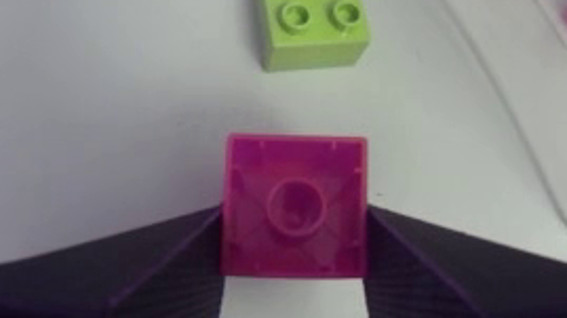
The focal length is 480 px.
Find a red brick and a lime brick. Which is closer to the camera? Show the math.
Red brick: at (294, 205), depth ≈ 10.4 cm
Lime brick: at (315, 11), depth ≈ 14.6 cm
Depths: 10.4 < 14.6
Answer: red brick
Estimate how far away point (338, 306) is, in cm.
13.2
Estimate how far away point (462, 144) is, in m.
0.16
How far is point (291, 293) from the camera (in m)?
0.13
